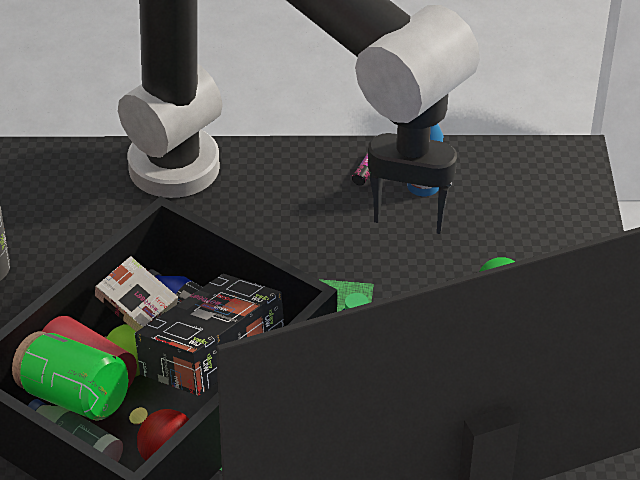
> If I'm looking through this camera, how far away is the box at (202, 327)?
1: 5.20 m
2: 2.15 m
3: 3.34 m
2
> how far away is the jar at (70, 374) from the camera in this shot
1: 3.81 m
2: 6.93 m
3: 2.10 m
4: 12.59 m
3
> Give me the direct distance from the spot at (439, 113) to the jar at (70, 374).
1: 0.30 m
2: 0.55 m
2
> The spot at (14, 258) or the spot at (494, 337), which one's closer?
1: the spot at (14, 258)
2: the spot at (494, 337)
2
